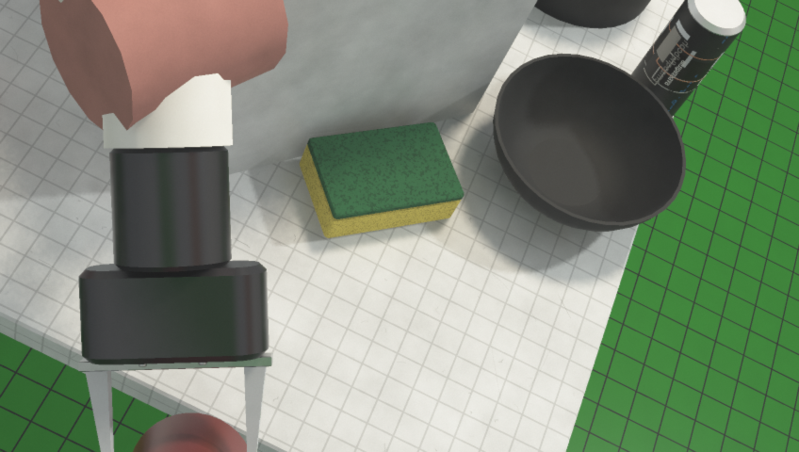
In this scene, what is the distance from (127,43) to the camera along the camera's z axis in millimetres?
660

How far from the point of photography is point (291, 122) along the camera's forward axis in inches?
37.70

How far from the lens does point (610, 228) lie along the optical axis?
1.000m

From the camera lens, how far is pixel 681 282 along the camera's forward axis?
2142 mm

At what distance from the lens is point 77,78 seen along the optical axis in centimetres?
71.9

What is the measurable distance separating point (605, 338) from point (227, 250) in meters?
1.391

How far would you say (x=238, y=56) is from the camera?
0.710 meters

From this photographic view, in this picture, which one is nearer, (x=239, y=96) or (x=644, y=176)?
(x=239, y=96)

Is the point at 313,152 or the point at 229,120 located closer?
the point at 229,120

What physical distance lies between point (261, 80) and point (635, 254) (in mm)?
1362

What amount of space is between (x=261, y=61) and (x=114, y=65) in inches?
3.60

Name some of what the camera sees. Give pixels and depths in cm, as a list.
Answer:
- sponge [380,179]: 97.9 cm
- bowl [587,143]: 109.9 cm

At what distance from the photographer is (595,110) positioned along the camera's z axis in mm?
1100

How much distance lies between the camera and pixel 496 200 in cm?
104.6

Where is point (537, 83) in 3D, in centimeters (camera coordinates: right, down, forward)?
(11.8, -12.2, 107.8)

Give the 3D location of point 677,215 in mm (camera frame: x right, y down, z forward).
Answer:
(488, -19, 2214)

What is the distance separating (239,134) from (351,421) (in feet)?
0.745

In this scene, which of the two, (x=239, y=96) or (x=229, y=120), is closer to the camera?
(x=229, y=120)
